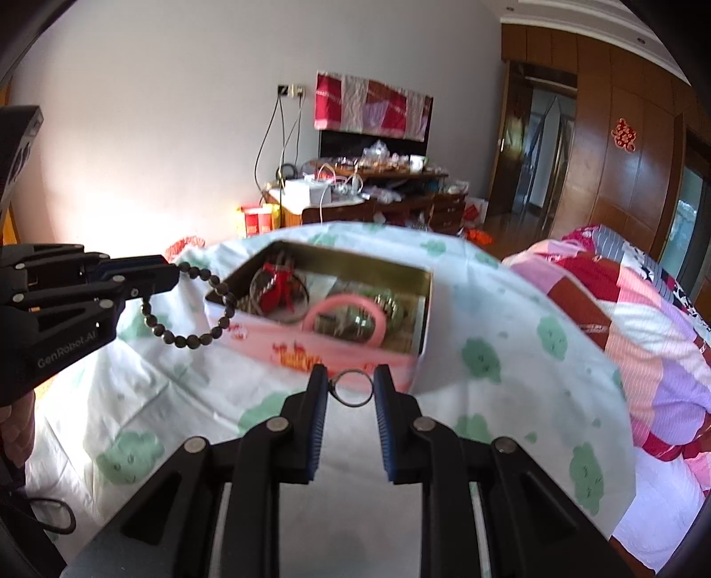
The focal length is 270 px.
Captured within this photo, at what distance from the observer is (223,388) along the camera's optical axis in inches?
7.96

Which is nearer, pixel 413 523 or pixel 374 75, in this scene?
pixel 413 523

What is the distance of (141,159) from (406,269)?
1480 mm

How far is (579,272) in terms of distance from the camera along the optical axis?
0.57 metres

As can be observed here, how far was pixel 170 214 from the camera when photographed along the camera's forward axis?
4.032 feet

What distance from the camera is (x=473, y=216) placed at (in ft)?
8.01

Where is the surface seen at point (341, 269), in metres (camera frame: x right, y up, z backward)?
(-0.007, 0.042, -0.335)

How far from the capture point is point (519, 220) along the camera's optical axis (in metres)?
3.19

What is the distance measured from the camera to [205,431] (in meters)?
0.17

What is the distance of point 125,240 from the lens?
112.4 cm

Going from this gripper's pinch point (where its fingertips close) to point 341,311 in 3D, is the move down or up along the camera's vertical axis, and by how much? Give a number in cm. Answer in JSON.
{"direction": "up", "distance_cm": 2.8}

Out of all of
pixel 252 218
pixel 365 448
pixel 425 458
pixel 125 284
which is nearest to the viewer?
pixel 425 458

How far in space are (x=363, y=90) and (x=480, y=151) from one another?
1701 millimetres

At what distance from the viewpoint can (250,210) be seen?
4.481 ft

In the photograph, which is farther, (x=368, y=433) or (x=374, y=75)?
(x=374, y=75)

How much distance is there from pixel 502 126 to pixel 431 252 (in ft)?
10.09

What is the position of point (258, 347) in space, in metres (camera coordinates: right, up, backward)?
(-0.076, -0.038, -0.223)

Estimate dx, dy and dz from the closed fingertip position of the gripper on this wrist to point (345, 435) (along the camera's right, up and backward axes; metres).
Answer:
(-0.002, -0.059, -0.051)

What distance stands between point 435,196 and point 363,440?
182.8 cm

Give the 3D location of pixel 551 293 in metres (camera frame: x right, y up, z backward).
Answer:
(0.424, 0.020, -0.450)

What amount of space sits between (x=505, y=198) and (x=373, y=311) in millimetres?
3745

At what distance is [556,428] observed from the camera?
6.64 inches

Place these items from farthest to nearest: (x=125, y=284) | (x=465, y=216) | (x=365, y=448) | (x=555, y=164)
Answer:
(x=555, y=164) > (x=465, y=216) > (x=365, y=448) > (x=125, y=284)

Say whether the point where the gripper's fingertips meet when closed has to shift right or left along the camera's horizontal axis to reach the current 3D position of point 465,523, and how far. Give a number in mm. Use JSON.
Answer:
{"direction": "right", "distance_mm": 24}

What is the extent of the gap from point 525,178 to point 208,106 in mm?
4149

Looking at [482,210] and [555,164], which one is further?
[555,164]

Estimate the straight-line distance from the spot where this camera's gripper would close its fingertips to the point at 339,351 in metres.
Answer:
0.07
